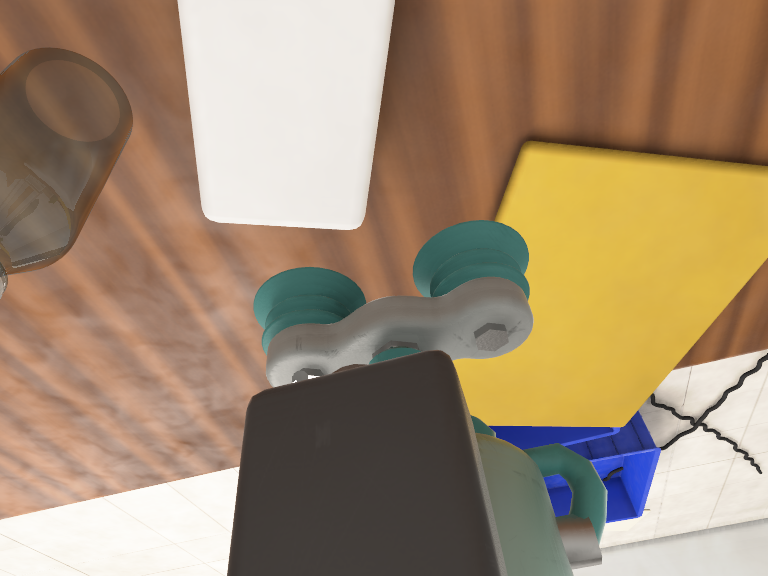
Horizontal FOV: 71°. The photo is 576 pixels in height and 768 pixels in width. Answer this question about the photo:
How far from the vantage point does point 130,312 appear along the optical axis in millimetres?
365

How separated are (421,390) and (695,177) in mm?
308

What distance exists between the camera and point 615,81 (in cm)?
27.8

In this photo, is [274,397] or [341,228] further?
[341,228]

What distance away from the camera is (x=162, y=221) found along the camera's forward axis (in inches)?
12.41

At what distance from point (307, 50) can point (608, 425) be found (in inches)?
17.43

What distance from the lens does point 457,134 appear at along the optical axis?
0.292 metres

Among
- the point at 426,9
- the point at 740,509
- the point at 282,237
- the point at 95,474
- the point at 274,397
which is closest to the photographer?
the point at 274,397

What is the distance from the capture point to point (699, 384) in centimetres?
203.3

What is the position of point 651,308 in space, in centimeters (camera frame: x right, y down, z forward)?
(19.5, 1.5, 39.1)

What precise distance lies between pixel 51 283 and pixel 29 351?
0.077m

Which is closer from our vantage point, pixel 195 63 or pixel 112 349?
pixel 195 63

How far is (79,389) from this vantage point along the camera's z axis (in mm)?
418

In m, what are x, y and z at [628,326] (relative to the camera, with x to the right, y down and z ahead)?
(0.184, 0.029, 0.404)

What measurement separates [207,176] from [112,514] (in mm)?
2635

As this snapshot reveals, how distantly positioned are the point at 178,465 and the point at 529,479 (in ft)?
1.607

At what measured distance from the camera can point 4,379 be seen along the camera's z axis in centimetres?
40.2

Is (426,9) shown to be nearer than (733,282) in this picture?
Yes

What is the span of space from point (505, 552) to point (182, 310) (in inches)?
12.91

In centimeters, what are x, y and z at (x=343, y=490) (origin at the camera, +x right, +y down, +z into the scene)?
(-0.5, 2.5, 6.5)

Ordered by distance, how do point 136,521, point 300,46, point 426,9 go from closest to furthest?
point 300,46
point 426,9
point 136,521

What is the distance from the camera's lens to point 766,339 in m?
0.447

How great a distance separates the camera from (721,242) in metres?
0.351
